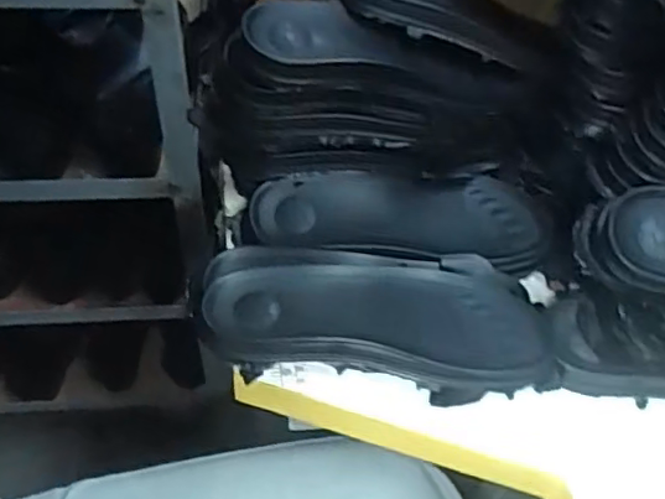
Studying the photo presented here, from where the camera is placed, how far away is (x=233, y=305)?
1.532 ft

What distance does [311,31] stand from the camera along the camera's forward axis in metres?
0.514

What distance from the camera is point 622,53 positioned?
0.521m

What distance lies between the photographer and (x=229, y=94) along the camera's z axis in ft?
1.677

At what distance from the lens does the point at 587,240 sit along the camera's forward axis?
493 mm

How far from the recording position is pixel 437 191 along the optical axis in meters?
0.571

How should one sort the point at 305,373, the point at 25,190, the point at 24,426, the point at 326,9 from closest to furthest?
the point at 305,373
the point at 326,9
the point at 25,190
the point at 24,426

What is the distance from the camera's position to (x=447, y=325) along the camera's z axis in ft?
1.547

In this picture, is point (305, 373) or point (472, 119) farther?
point (472, 119)

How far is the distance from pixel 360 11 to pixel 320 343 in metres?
0.259

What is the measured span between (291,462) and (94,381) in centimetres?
75.4

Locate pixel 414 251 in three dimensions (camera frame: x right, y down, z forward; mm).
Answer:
(62, 2, 528)

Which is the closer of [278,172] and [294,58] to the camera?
[294,58]

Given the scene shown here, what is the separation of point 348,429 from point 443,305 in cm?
10.8

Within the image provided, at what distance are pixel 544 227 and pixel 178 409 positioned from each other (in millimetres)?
800

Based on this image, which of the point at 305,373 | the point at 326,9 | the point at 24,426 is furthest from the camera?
the point at 24,426

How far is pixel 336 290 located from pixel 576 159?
236 mm

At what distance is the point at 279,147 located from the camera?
20.94 inches

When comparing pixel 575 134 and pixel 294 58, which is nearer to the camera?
pixel 294 58

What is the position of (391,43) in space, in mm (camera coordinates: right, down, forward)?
(46, -160, 535)

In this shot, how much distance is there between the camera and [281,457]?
0.544 metres

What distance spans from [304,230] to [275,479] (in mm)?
188

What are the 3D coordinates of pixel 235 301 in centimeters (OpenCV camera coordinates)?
(-6.6, 3.5, 47.0)
